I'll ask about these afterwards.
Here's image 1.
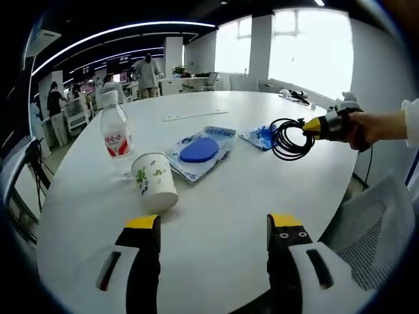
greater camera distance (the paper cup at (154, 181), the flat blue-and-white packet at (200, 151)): the flat blue-and-white packet
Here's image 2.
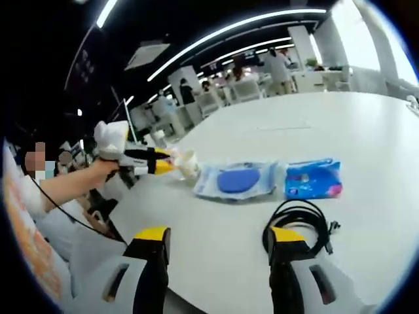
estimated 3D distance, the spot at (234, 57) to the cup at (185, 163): 3384 mm
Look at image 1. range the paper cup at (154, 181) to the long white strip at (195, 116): 435 mm
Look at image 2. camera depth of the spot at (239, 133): 581 mm
